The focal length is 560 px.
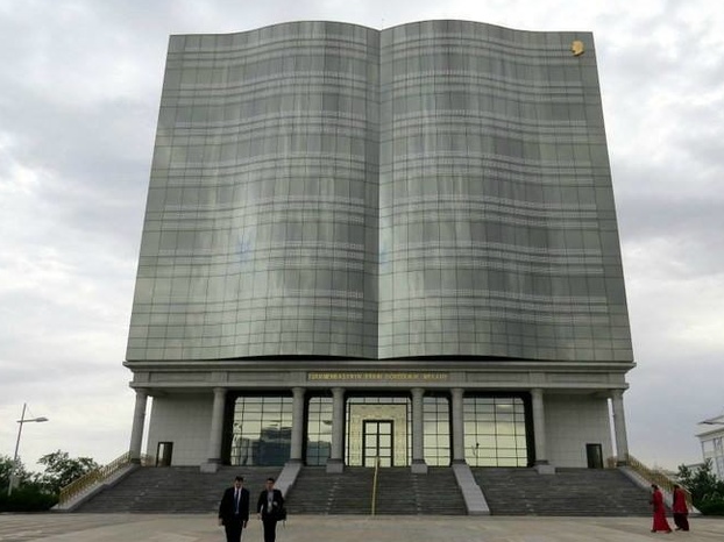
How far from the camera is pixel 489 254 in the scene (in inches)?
2147

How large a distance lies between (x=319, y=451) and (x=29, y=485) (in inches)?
1152

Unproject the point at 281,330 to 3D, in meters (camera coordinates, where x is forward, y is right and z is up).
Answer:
(52.65, -7.53, -5.62)

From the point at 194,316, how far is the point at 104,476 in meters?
16.4

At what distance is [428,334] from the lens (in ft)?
170

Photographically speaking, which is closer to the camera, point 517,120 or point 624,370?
point 624,370

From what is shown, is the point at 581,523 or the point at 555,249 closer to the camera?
the point at 581,523

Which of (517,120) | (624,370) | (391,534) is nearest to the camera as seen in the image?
(391,534)

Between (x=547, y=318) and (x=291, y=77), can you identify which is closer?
(x=547, y=318)

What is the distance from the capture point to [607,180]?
191 ft

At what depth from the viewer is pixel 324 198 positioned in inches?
2250

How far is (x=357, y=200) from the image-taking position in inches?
2276

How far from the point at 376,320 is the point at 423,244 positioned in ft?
28.8

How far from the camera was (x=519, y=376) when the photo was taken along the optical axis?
49.7m

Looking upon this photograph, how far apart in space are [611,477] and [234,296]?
3690 cm

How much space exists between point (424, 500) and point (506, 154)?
3659cm

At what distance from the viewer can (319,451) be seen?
2059 inches

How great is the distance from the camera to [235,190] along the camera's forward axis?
195 ft

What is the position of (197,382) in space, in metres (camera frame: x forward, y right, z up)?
(51.45, -14.98, -10.15)

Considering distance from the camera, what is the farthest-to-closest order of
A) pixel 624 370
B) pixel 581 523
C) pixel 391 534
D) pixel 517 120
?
pixel 517 120, pixel 624 370, pixel 581 523, pixel 391 534

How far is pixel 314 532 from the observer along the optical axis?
21.8m

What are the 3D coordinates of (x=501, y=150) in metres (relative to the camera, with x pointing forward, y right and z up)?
(58.69, 14.53, 12.54)

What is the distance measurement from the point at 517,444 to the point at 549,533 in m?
32.8
